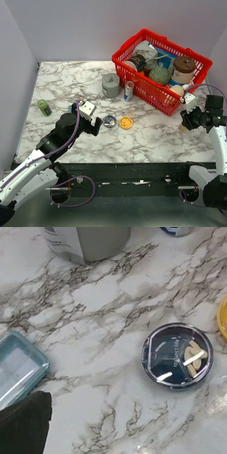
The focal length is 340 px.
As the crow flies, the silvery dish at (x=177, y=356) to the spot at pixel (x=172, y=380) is 2.8 cm.
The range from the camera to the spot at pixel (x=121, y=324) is 39.2 cm.
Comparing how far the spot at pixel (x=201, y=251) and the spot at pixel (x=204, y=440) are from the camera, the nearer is the spot at pixel (x=204, y=440).
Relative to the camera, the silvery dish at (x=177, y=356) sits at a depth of 34.8 cm.
